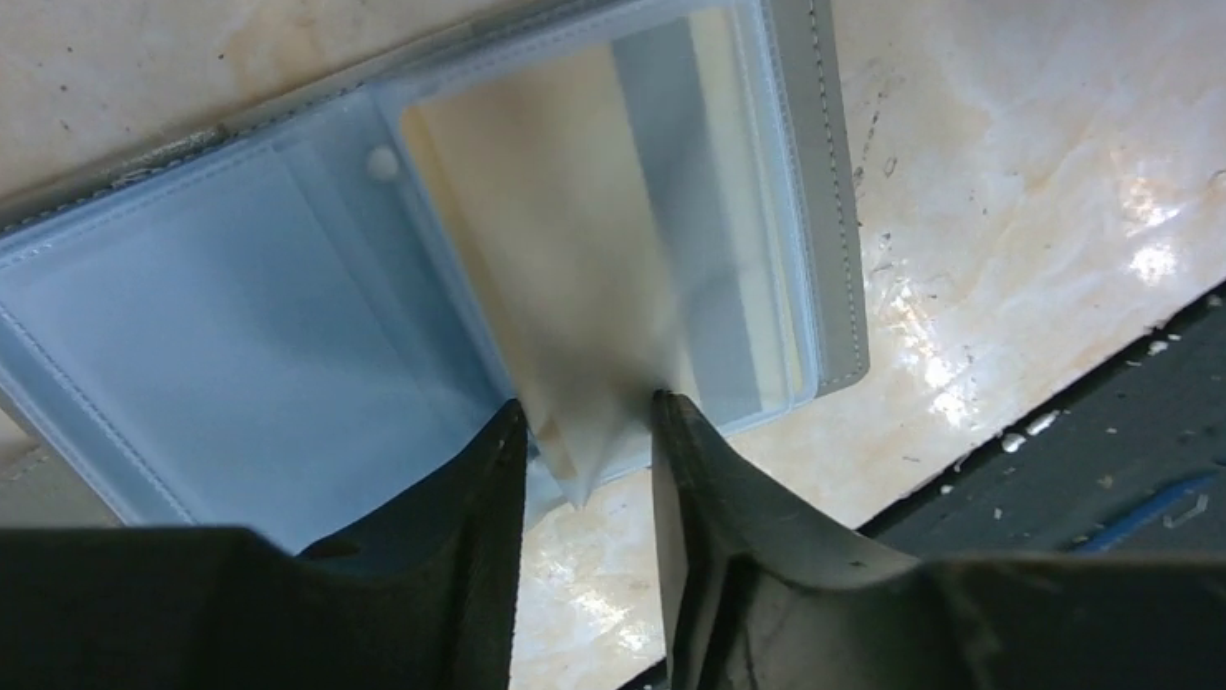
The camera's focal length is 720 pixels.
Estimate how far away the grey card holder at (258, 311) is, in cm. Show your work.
Real span ≈ 15.9 cm
Edges: (47, 445), (845, 137)
Apparent span = sqrt((845 - 47)^2 + (445 - 137)^2) = 855 px
Distance = focal length * real span / apparent span = 720 * 15.9 / 855 = 13.4 cm
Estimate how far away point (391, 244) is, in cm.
12.8
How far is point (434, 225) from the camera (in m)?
0.127
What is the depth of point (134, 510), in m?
0.135
